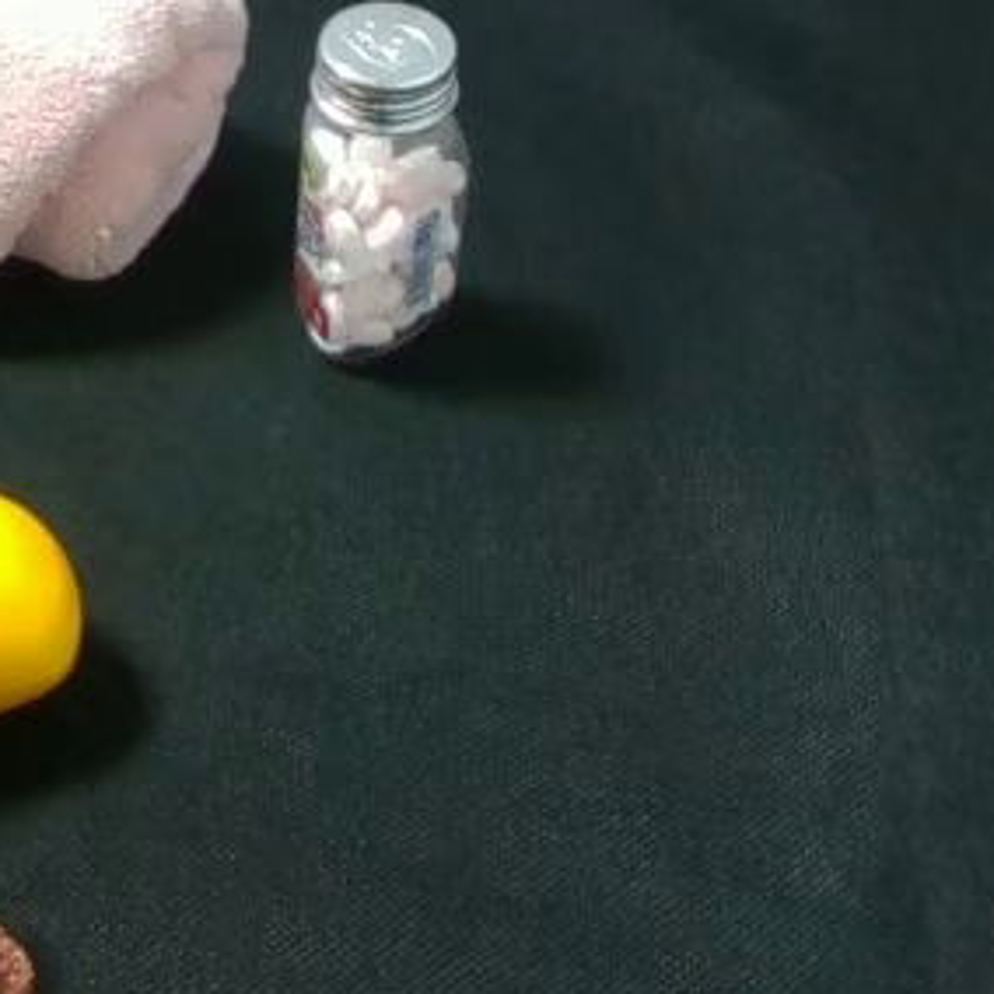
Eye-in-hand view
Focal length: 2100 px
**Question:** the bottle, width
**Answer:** 1.5in

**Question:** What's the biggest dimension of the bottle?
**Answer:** 3.4in

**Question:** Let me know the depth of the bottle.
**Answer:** 18.7in

